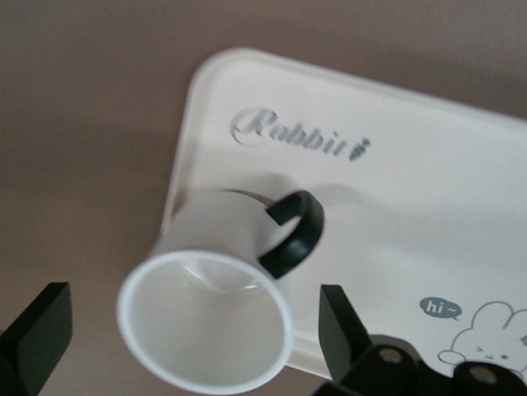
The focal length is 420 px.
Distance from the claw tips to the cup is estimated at 12.4 cm.
